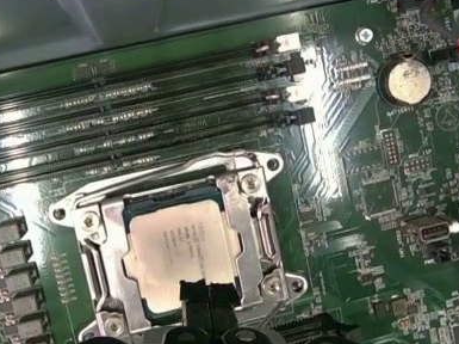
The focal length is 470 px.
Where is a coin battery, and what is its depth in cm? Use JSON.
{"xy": [405, 80], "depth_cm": 20.7}
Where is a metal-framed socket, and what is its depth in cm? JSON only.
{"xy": [87, 245], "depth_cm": 20.1}
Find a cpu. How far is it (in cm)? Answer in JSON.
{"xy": [179, 245], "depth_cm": 20.1}
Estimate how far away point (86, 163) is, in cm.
20.3
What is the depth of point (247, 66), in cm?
20.4
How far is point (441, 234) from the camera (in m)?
0.204
